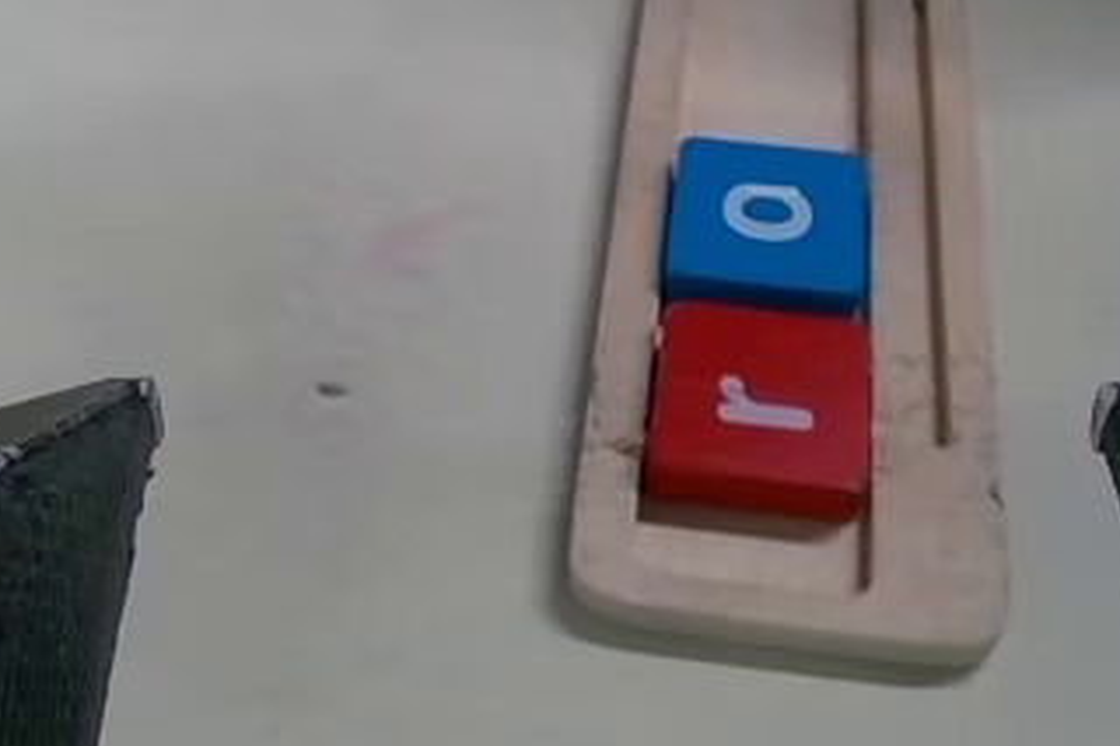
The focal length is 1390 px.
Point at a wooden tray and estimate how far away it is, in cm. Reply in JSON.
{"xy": [803, 8], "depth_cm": 25.8}
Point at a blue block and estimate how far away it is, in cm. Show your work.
Position in the image: (764, 218)
Edge pixels: (670, 217), (866, 234)
Apparent span = √((866 − 670)² + (234 − 217)²) = 197 px
True span ≈ 3.0 cm
Distance from the camera = focal length × true span / apparent span = 1390 × 3.0 / 197 = 21.2 cm
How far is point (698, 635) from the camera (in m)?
0.182
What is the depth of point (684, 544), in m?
0.188
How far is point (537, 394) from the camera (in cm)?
20.6
